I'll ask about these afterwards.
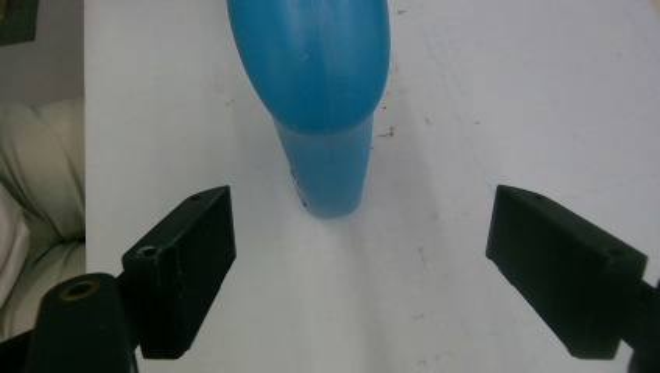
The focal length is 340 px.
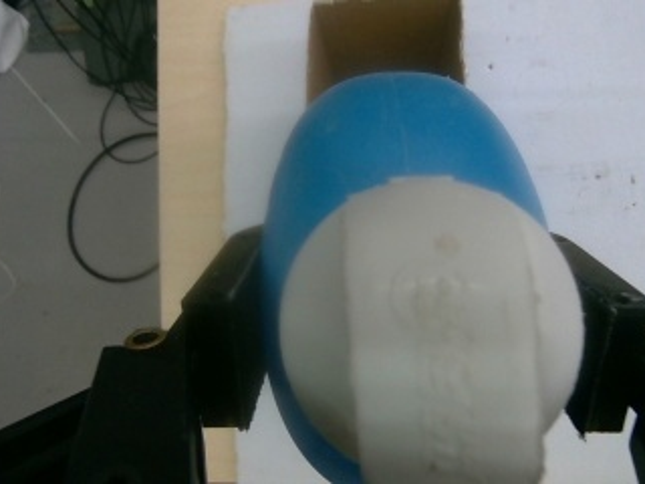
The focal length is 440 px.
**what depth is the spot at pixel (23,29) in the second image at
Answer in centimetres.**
135.2

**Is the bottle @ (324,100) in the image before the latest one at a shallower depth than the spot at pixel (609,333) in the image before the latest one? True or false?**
False

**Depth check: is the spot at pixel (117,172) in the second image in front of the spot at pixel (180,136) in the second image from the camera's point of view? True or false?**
False

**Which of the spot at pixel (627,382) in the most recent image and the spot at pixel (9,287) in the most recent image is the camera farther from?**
spot at pixel (9,287) in the most recent image

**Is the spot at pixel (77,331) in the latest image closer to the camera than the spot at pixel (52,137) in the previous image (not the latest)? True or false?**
False

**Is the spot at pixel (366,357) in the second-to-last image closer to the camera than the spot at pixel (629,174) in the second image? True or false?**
True

